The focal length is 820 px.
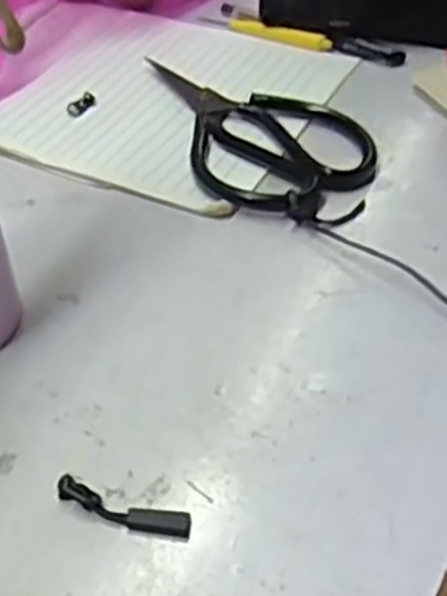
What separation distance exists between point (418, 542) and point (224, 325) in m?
0.13

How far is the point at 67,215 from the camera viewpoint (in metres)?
0.45

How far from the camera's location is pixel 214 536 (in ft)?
1.02

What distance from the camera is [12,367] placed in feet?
1.22

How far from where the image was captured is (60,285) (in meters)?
0.41

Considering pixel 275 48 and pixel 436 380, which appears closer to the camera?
pixel 436 380

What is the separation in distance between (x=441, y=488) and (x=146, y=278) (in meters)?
0.17

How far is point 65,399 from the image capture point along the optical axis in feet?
1.17

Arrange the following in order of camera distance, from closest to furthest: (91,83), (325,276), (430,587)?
(430,587), (325,276), (91,83)

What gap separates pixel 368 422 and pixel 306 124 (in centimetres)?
21.9

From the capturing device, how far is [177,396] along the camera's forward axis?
14.05 inches

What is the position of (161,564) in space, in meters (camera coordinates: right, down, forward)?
(-0.023, 0.098, 0.301)

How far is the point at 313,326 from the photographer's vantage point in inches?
15.18

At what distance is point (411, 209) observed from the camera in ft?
1.45

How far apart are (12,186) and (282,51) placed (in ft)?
0.71

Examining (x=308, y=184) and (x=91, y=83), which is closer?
(x=308, y=184)

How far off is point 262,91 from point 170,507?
284 mm

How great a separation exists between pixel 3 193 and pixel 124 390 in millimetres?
171

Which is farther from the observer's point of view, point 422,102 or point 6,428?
point 422,102

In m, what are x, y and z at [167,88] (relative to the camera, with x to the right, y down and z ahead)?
(-0.037, -0.137, 0.536)

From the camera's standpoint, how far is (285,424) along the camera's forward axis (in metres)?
0.35

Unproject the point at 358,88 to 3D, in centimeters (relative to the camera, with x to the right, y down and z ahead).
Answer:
(8.4, -13.2, 53.0)

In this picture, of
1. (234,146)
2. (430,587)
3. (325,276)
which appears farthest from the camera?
(234,146)
